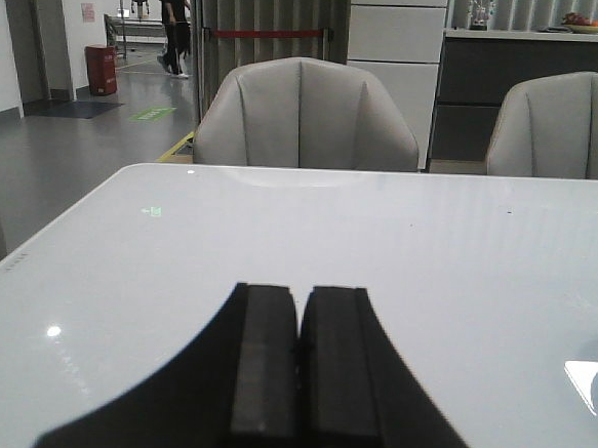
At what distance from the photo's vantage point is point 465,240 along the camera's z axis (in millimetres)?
641

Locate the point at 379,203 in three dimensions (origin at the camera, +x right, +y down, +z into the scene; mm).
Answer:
(121, -31, 758)

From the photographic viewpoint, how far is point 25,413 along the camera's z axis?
0.35m

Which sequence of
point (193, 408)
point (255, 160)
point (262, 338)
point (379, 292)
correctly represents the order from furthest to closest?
point (255, 160) > point (379, 292) > point (262, 338) > point (193, 408)

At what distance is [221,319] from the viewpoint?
0.10 metres

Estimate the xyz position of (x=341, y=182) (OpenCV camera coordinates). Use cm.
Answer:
(7.1, -7.0, 85.0)

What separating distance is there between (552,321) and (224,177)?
556 millimetres

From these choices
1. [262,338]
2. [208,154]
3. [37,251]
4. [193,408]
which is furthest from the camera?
[208,154]

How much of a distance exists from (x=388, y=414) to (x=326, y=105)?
1120 mm

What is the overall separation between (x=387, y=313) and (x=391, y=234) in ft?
0.63

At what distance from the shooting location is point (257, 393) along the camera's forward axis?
8.0 centimetres

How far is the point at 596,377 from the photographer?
1.314 ft

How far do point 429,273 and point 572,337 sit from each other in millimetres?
151

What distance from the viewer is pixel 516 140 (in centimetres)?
101.1

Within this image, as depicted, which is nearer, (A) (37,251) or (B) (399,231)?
(A) (37,251)

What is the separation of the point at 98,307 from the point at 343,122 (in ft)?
2.59

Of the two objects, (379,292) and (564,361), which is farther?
(379,292)

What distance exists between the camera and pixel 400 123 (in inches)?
43.25

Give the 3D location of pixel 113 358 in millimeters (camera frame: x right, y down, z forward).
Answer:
(-149, 108, 411)

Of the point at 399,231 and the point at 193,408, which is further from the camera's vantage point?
the point at 399,231

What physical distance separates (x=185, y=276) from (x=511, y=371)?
1.066 feet

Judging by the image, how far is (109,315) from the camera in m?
0.47

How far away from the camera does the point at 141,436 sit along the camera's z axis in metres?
0.07
